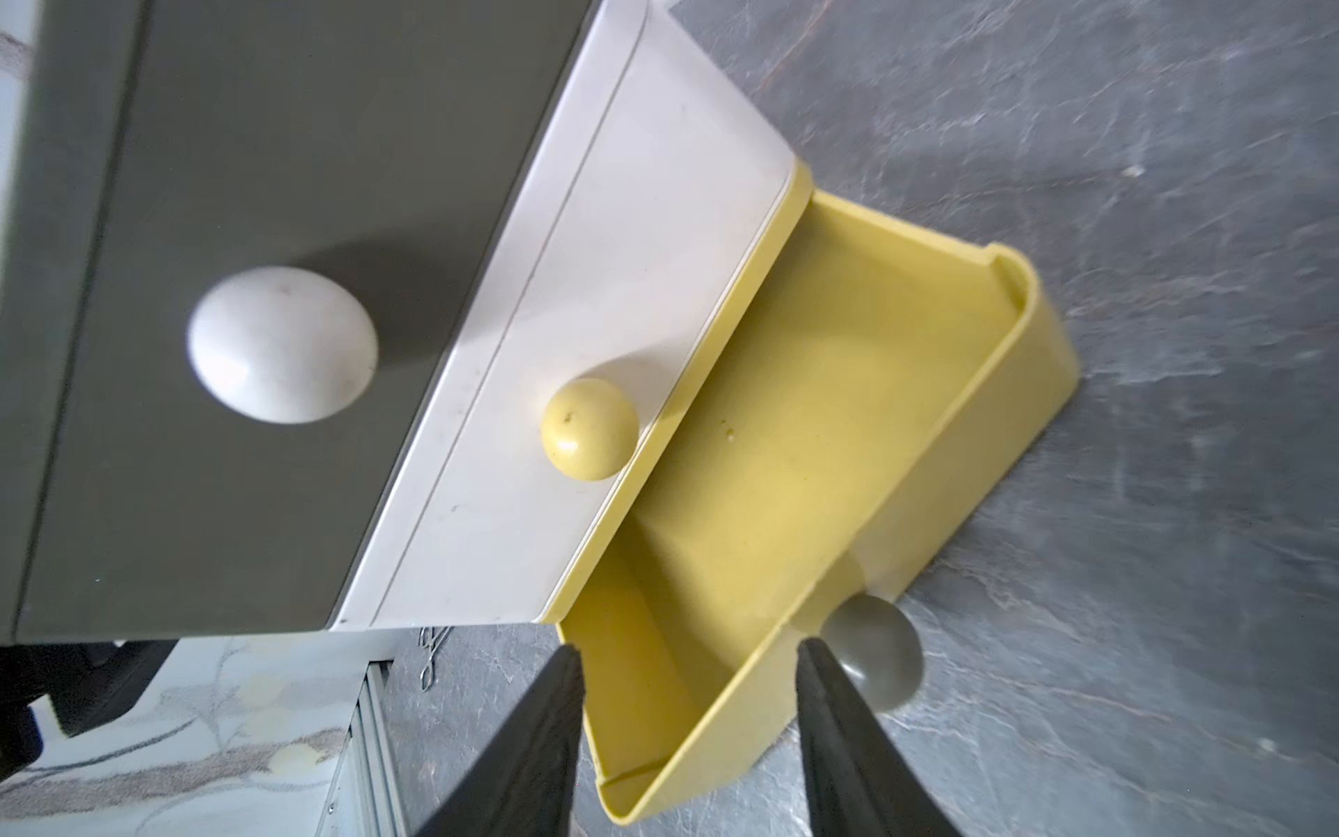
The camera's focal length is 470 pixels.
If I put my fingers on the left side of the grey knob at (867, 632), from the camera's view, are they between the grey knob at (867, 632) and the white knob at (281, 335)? yes
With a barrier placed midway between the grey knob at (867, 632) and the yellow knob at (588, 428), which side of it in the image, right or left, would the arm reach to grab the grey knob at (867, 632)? right
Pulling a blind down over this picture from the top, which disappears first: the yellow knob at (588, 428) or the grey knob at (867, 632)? the yellow knob
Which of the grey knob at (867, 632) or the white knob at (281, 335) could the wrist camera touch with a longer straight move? the grey knob
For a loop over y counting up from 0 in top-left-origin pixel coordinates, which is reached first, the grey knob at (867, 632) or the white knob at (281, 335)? the white knob
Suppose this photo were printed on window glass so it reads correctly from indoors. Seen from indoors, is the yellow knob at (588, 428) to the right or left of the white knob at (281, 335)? right
